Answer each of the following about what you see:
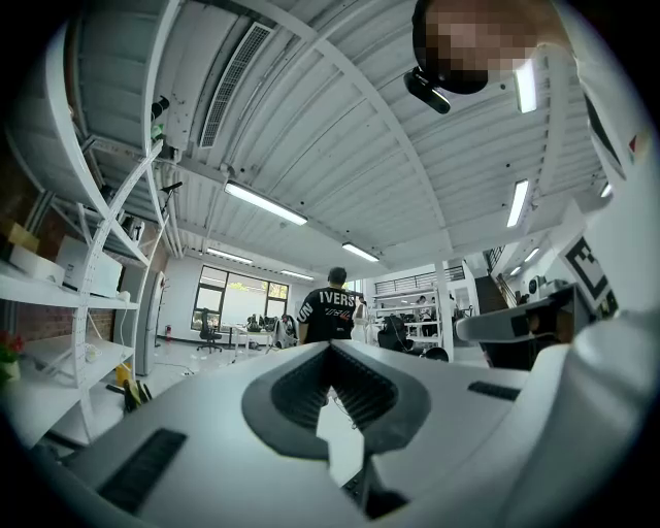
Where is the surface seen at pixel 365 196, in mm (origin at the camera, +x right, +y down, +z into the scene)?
(577, -1081, 2330)

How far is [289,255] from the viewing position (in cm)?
443.7

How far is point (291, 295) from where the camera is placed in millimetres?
4888

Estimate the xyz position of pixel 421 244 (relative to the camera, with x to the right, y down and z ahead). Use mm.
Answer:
(2423, -508, 3743)

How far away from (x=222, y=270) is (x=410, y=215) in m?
5.568

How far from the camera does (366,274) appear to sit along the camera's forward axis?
5139 millimetres

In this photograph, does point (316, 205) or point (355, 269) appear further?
point (355, 269)

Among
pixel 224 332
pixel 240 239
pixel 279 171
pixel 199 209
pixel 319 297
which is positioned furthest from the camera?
pixel 224 332

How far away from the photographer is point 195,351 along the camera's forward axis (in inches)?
110.83

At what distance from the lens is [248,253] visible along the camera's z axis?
413.3 cm

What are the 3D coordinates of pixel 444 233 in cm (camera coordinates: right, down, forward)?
(252.6, -66.9, 291.5)

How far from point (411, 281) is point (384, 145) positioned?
437.2 centimetres

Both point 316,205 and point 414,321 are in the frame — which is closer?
point 316,205

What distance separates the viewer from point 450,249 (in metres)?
3.570

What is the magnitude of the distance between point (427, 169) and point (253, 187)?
2.540 meters

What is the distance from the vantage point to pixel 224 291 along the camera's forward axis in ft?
14.696

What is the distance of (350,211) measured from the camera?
106.19 inches

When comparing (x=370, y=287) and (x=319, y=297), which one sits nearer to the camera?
(x=319, y=297)

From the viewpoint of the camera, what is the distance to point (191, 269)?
150.59 inches

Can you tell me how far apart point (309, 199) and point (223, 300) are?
4253mm

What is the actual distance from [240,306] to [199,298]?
1.328 m

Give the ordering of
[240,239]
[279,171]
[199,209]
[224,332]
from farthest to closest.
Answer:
[224,332]
[240,239]
[199,209]
[279,171]

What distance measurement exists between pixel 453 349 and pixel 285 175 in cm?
540.6
